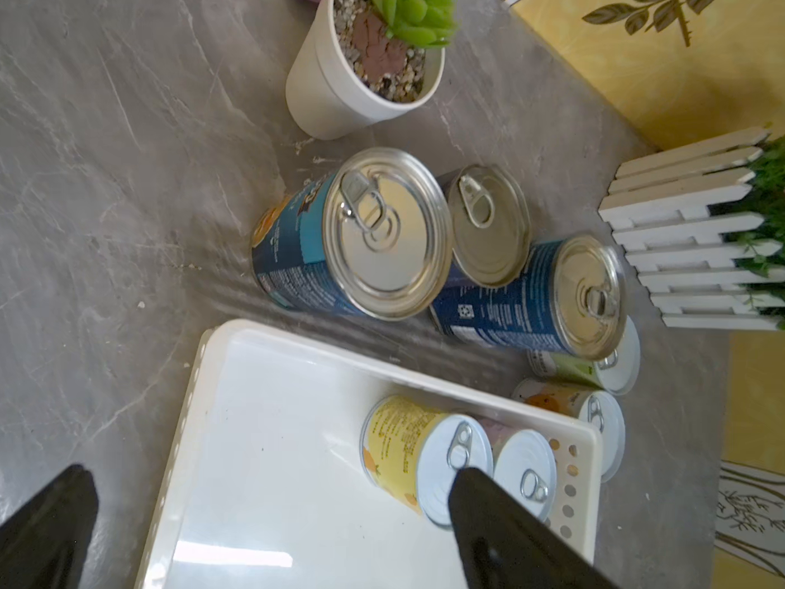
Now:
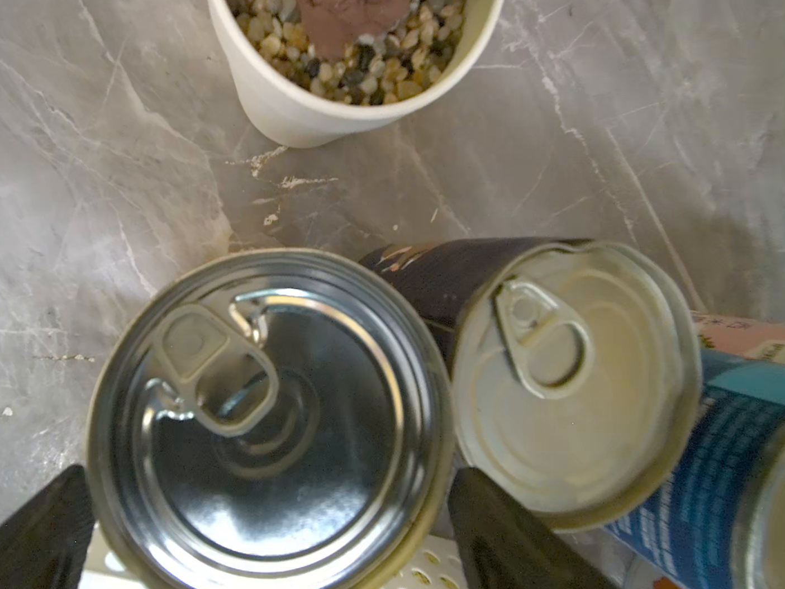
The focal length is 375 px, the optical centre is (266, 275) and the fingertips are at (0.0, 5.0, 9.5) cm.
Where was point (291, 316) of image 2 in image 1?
[388, 181]
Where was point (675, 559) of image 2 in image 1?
[530, 320]
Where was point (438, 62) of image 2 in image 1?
[416, 90]
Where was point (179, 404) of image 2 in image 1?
[351, 214]
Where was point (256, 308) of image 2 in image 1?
[375, 175]
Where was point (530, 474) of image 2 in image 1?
[476, 265]
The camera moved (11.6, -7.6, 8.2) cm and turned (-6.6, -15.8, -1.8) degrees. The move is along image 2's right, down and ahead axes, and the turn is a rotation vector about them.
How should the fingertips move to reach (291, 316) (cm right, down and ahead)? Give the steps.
In image 1: (388, 181)
Lens distortion: small
Corrected for the turn = (388, 181) rotated by (6.6, 15.8, 1.8) degrees = (530, 122)
Shift in x = 530 - 291 = 239 px
Pixels from centre = 530 - 266 = 264 px
Depth = (focal length * move right - pixels from centre * move ahead) / shift = (375 * 11.6 - 264 * 8.2) / 239 = (4350 - 2164.8) / 239 = 2185.2 / 239 = 9.1 cm
Right of the camera = (x - centre x) * depth / focal length = (291 - 266) * 9.1 / 375 = 0.6 cm
Down from the camera = (y - centre y) * depth / focal length = (316 - 275) * 9.1 / 375 = 1.0 cm
From the fingertips = (right, down, depth) - fingertips = (0.6, 1.0, 9.1) - (0.0, 5.0, 9.5) = (0.6, -4.0, -0.4) cm
Between the fingers? no
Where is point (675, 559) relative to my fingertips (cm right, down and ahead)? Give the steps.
In image 1: (530, 320)
Lens distortion: small
Corrected for the turn = (530, 320) rotated by (6.6, 15.8, 1.8) degrees = (722, 296)
Shift in y = 296 - 559 = -263 px
Pixels from centre = 296 - 275 = 21 px
Depth = (focal length * move down - pixels from centre * move ahead) / shift = (375 * (-7.6) - 21 * 8.2) / (-263) = (-2850 - 172.2) / (-263) = -3022.2 / (-263) = 11.5 cm
Right of the camera ~ 12.6 cm
Down from the camera ~ 8.2 cm
From the fingertips = (right, down, depth) - fingertips = (12.6, 8.2, 11.5) - (0.0, 5.0, 9.5) = (12.6, 3.2, 2.0) cm
Between the fingers? no
